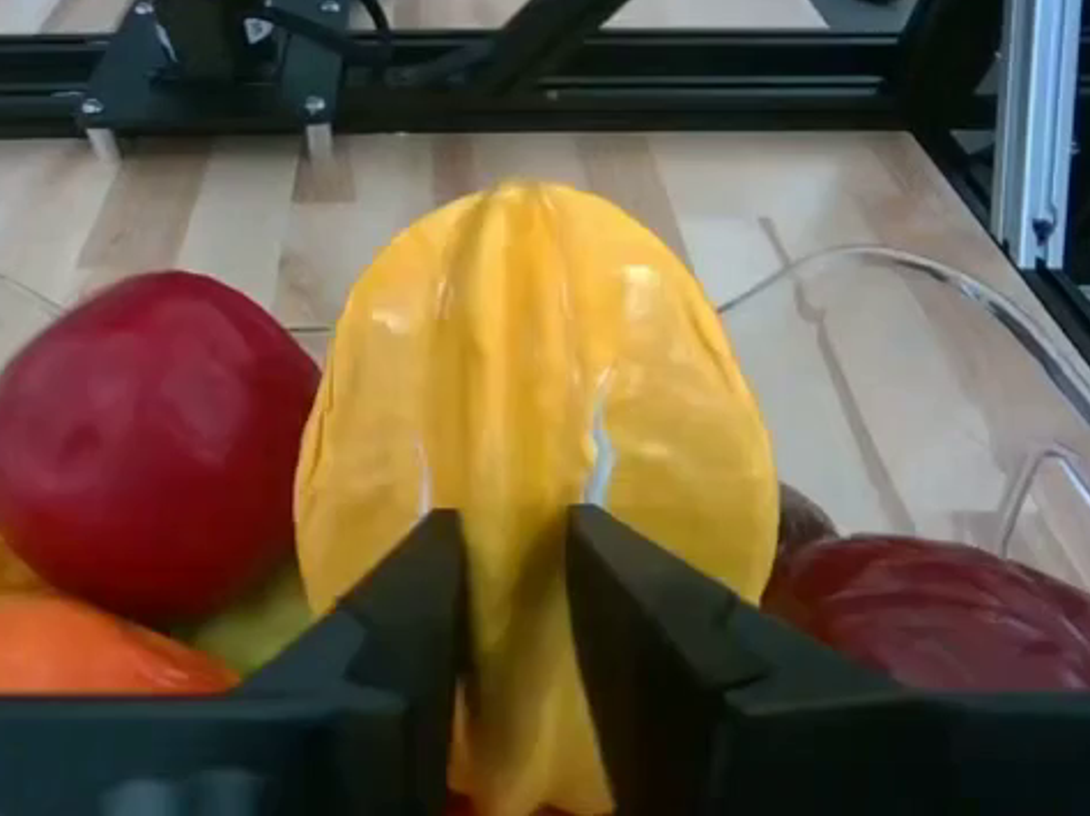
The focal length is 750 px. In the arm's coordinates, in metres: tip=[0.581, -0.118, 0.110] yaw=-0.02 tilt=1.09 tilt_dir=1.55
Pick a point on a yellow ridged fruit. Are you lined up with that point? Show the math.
Yellow ridged fruit: at (532, 426)
Where the gripper would land if lowered vertically: (519, 539)
Error right in the picture ~ 0.000 m
Error up in the picture ~ 0.004 m
Picture right, in the arm's axes = (cos(yaw), sin(yaw)) = (cos(-0.02), sin(-0.02)) = (1.000, -0.020)
Picture up, in the arm's axes = (-sin(yaw), cos(yaw)) = (0.020, 1.000)
Move = error right * picture right + error up * picture up = 0.000 * (1.000, -0.020) + 0.004 * (0.020, 1.000) = (0.000, 0.004) m
Target = tip + move = (0.581, -0.118) + (0.000, 0.004) = (0.581, -0.114) m
Length of the move = sqrt(0.000**2 + 0.004**2) = 0.004 m
Lined up (within 0.02 m)? 0.004 < 0.02, so yes
